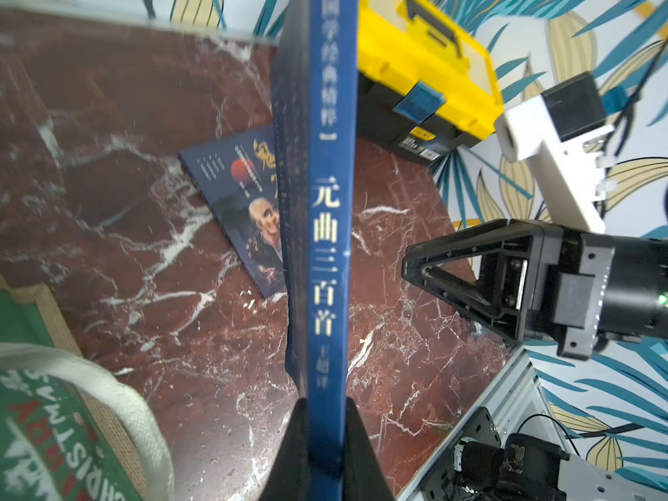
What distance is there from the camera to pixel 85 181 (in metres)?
0.30

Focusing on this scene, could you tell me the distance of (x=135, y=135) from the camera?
33.9 cm

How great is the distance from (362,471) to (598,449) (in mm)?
844

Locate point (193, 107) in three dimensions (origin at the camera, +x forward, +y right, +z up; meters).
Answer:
(0.391, -0.200, 0.190)

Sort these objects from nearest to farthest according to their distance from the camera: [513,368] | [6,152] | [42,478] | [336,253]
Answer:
[336,253] < [42,478] < [6,152] < [513,368]

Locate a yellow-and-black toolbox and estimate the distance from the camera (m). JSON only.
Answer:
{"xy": [414, 56], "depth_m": 0.404}

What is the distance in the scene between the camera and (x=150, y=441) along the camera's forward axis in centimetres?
18.2

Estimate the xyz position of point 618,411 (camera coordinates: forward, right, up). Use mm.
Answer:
(567, 551, -292)

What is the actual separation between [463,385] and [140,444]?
1.711 ft

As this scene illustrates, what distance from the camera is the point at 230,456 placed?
304 millimetres

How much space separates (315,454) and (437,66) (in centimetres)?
49.5

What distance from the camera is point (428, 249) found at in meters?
0.20

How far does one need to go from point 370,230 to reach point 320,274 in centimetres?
45.7

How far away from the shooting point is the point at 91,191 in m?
0.30

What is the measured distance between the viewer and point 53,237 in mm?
271

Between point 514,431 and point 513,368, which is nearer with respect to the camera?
point 514,431

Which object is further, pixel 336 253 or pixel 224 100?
pixel 224 100

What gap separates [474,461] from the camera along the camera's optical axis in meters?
0.43
